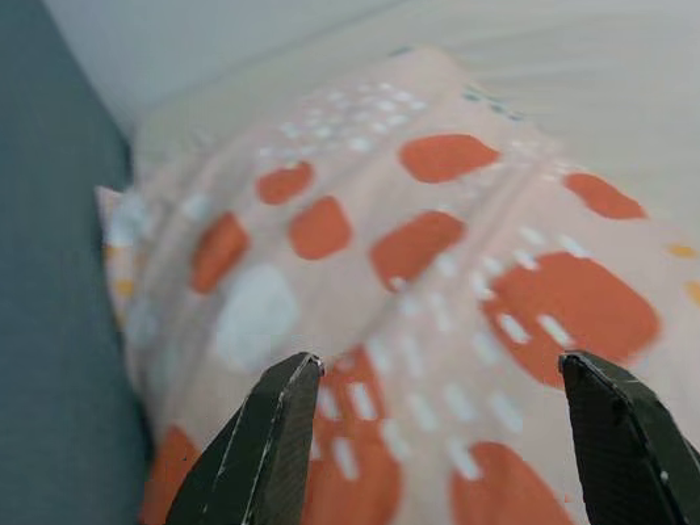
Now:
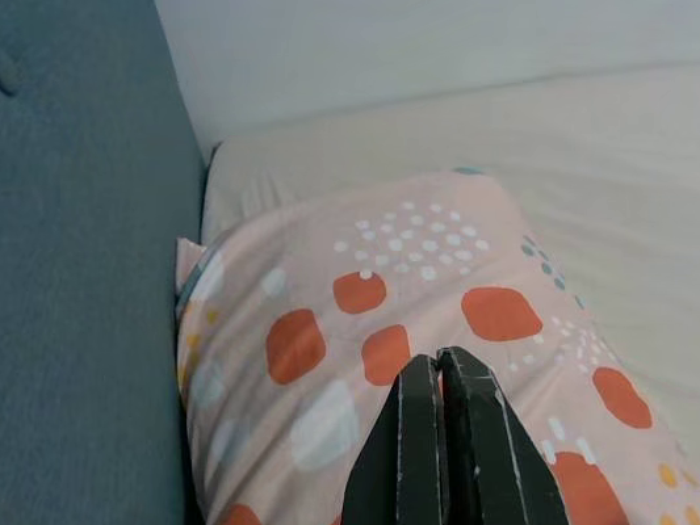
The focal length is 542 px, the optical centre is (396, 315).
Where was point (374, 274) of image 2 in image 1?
[300, 162]
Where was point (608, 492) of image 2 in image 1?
[607, 279]
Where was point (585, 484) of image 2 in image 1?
[576, 279]
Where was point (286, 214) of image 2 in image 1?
[203, 144]
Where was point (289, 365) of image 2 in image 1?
[217, 268]
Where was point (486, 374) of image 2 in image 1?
on the gripper
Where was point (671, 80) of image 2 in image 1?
out of view
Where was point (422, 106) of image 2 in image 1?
[348, 43]
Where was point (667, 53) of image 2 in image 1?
out of view
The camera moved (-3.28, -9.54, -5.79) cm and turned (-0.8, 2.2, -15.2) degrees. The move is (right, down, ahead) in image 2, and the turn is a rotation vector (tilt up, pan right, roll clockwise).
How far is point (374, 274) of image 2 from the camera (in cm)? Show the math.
Same point in image 1: (300, 162)
Lens distortion: small
With the camera's turn undone = (300, 162) rotated by (0.8, -2.2, 15.2) degrees = (323, 130)
Disparity in y = 130 - 274 = -144 px
Pixels from centre = 130 - 315 = -185 px
Depth = (focal length * move down - pixels from centre * move ahead) / disparity = (542 * (-9.54) - (-185) * (-5.79)) / (-144) = (-5170.68 - 1071.15) / (-144) = -6241.83 / (-144) = 43.3 cm
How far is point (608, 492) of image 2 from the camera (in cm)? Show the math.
Same point in image 1: (607, 279)
Lens distortion: small
With the camera's turn undone = (607, 279) rotated by (0.8, -2.2, 15.2) degrees = (587, 325)
Disparity in y = 325 - 492 = -167 px
Pixels from centre = 325 - 315 = 10 px
Depth = (focal length * move down - pixels from centre * move ahead) / disparity = (542 * (-9.54) - 10 * (-5.79)) / (-167) = (-5170.68 - (-57.9)) / (-167) = -5112.78 / (-167) = 30.6 cm
